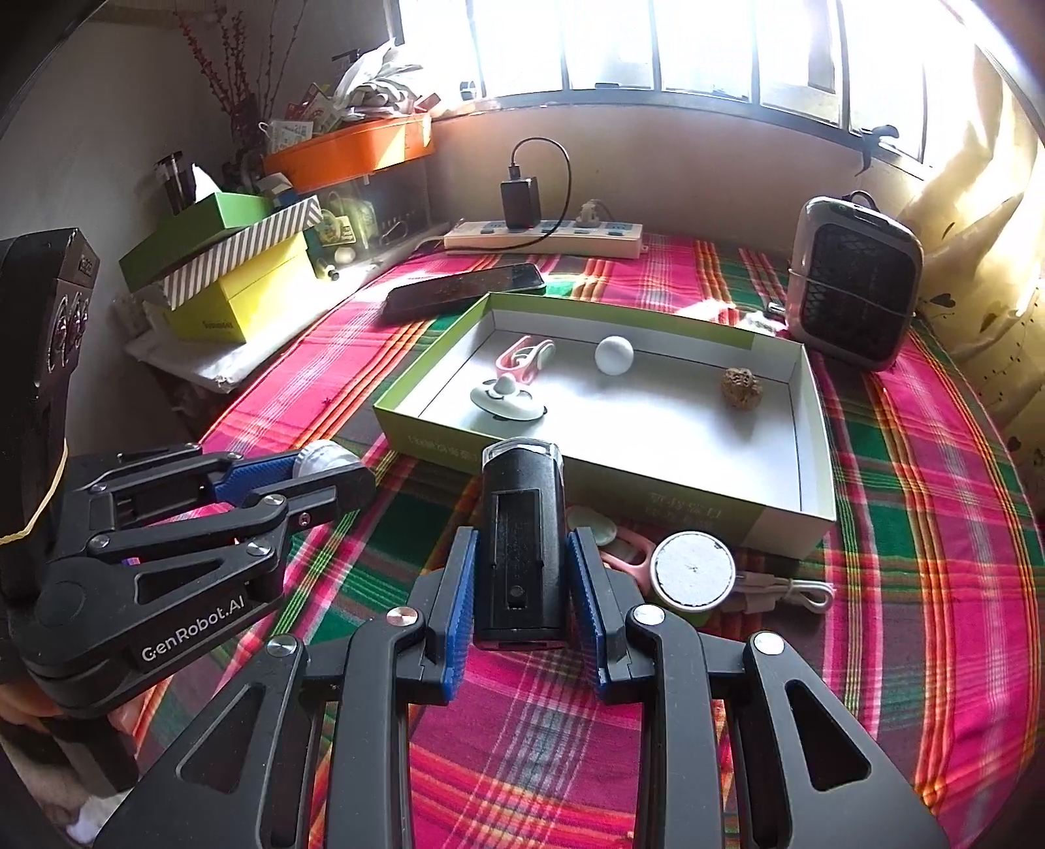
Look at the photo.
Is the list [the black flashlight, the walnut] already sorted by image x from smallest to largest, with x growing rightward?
yes

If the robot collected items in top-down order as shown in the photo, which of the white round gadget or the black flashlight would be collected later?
the black flashlight

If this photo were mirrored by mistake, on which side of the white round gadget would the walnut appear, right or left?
left

